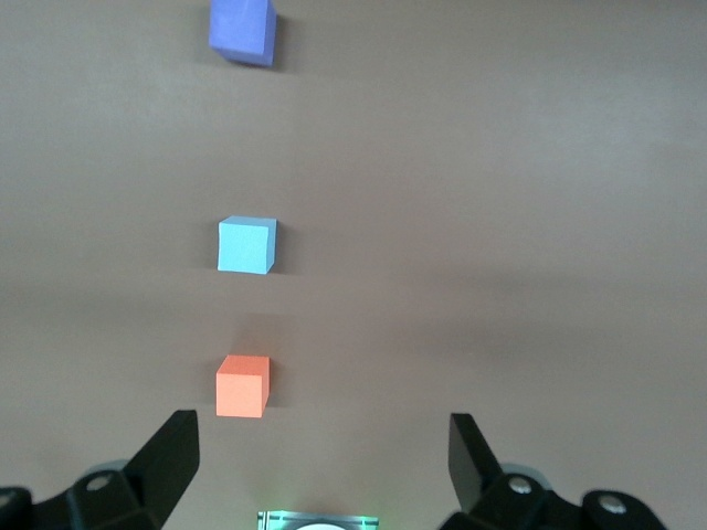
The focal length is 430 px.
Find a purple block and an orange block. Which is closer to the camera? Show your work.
Purple block: pixel (243, 29), depth ≈ 46.0 cm
Orange block: pixel (242, 385), depth ≈ 56.6 cm
Comparison: 46.0 < 56.6
Closer: purple block
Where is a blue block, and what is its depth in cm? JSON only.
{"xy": [248, 244], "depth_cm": 51.2}
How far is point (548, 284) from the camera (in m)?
0.606
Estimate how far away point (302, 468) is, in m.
0.666
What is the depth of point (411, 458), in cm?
66.8
